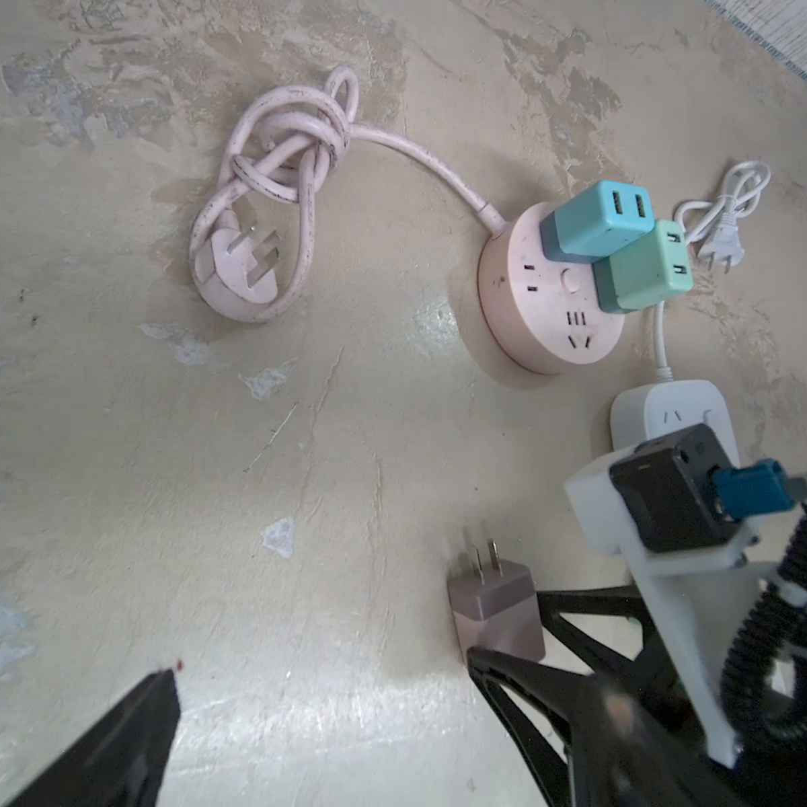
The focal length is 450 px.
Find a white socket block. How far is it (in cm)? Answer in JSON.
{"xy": [660, 411], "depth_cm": 30.0}
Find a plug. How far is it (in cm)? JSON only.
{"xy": [493, 614], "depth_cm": 22.6}
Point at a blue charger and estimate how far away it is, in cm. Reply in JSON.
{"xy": [596, 216], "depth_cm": 24.3}
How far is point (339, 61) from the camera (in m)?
0.275
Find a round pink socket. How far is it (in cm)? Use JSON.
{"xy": [547, 306], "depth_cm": 27.2}
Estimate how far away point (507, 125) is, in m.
0.327
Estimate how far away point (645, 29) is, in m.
0.429
